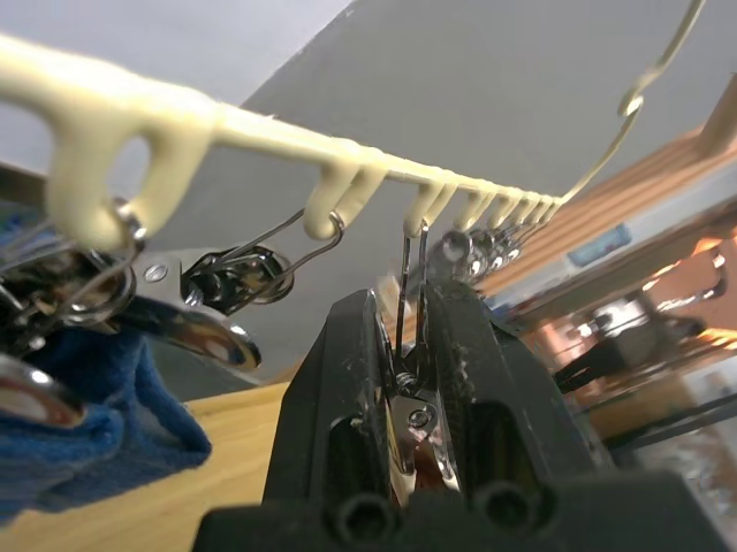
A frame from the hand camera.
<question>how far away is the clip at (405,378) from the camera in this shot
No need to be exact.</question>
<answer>10 cm</answer>
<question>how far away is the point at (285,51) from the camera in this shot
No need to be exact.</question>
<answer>73 cm</answer>
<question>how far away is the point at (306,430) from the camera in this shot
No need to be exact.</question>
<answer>7 cm</answer>
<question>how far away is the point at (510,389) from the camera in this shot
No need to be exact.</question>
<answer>6 cm</answer>
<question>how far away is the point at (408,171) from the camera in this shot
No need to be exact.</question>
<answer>9 cm</answer>
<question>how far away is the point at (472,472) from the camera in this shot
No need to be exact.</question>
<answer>7 cm</answer>
